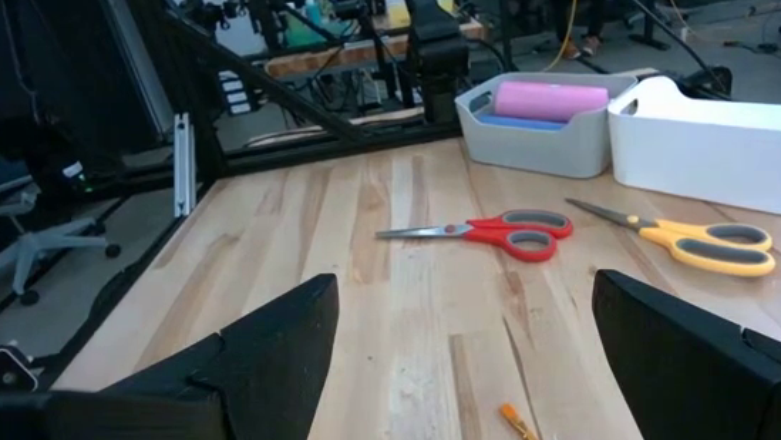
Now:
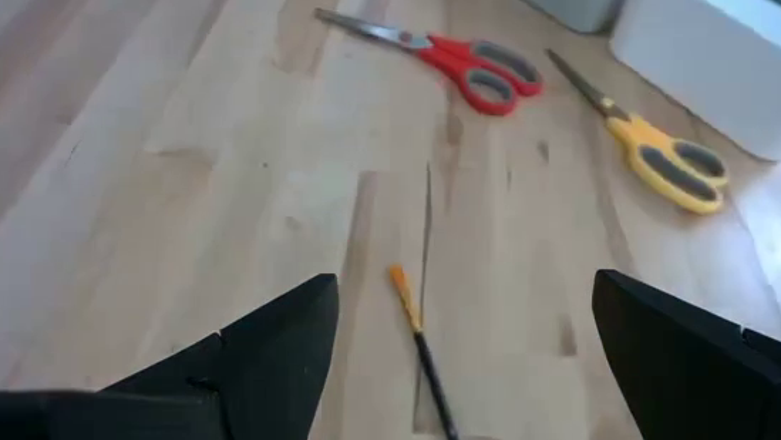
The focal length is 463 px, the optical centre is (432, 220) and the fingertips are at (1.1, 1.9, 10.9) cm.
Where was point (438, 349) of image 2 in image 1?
out of view
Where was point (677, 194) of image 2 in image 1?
[729, 267]
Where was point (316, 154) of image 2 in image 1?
[408, 336]
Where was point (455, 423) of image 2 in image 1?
out of view
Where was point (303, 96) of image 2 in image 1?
[384, 296]
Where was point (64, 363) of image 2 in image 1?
out of view
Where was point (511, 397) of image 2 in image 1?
out of view
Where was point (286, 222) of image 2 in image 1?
[401, 396]
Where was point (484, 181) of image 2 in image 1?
[554, 313]
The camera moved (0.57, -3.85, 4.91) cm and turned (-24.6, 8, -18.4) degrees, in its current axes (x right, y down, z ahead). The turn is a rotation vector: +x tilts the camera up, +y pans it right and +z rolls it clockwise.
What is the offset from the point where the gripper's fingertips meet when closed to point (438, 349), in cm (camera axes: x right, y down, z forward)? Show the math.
Same point in image 1: out of view, so can't triangulate
Estimated depth ≈ 24.2 cm
Right of the camera = (x - centre x) * depth / focal length = (438 - 432) * 24.2 / 463 = 0.3 cm
Down from the camera = (y - centre y) * depth / focal length = (349 - 220) * 24.2 / 463 = 6.7 cm
From the fingertips = (right, down, depth) - fingertips = (0.3, 6.7, 24.2) - (1.1, 1.9, 10.9) = (-0.8, 4.8, 13.3) cm
If I closed now, would that point be between the fingertips? no
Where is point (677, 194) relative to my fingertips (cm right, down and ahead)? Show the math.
Same point in image 1: (729, 267)
Lens distortion: small
With the camera's turn undone = (729, 267) rotated by (24.6, -8, 18.4) degrees = (650, 148)
Parallax in y = 148 - 194 = -46 px
Pixels from centre = 148 - 220 = -72 px
Depth = (focal length * move down - pixels from centre * move ahead) / parallax = (463 * (-3.85) - (-72) * 4.91) / (-46) = (-1782.55 - (-353.52)) / (-46) = -1429.03 / (-46) = 31.1 cm
Right of the camera ≈ 16.6 cm
Down from the camera ≈ -1.8 cm
From the fingertips = (right, down, depth) - fingertips = (16.6, -1.8, 31.1) - (1.1, 1.9, 10.9) = (15.5, -3.7, 20.2) cm
If I closed now, would that point be between the fingertips? no
